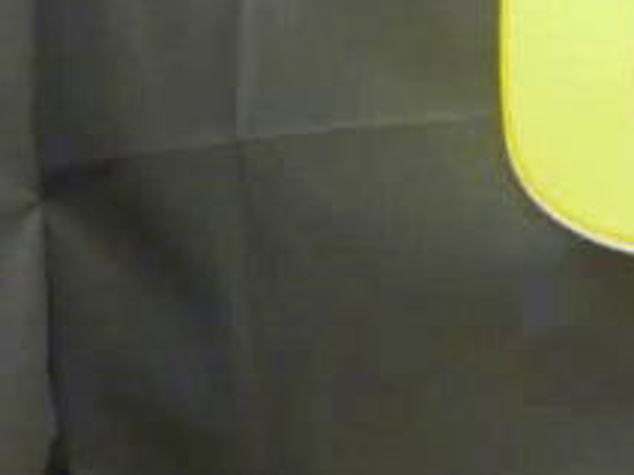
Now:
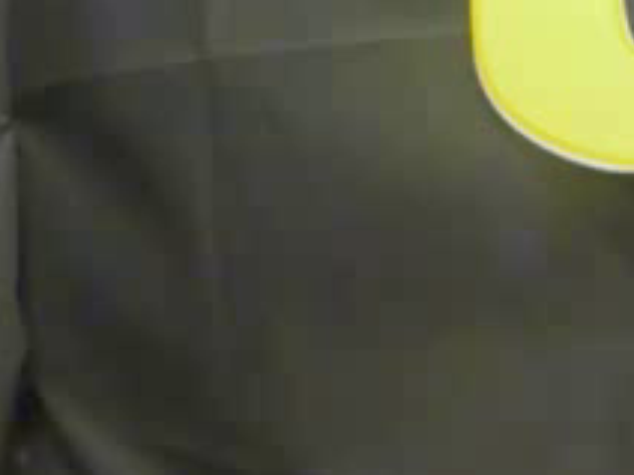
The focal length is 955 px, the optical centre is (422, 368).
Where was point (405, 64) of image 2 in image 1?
[436, 146]
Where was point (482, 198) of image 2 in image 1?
[515, 280]
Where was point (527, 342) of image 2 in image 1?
[562, 421]
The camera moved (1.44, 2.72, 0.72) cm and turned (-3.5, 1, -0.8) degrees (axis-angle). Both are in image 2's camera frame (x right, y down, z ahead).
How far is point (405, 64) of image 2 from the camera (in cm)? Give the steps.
Match in image 1: (436, 146)
Lens distortion: too large to triangulate
Estimated depth ≈ 75.0 cm
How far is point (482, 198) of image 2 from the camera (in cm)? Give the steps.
Match in image 1: (515, 280)
Lens distortion: too large to triangulate
Estimated depth ≈ 74.1 cm
